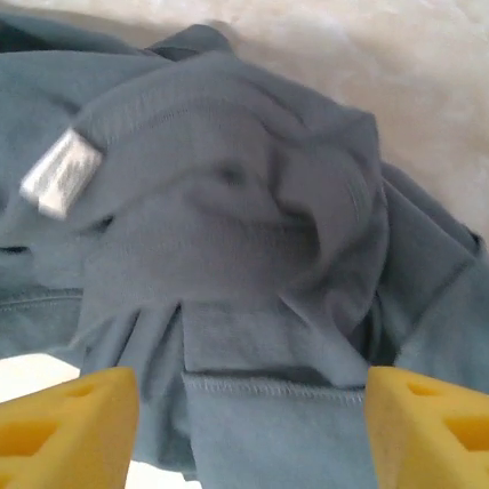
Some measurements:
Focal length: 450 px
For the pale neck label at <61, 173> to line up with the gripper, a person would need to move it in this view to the right.
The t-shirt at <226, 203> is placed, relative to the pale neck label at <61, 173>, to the right in this shot.
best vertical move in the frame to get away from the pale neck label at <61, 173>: down
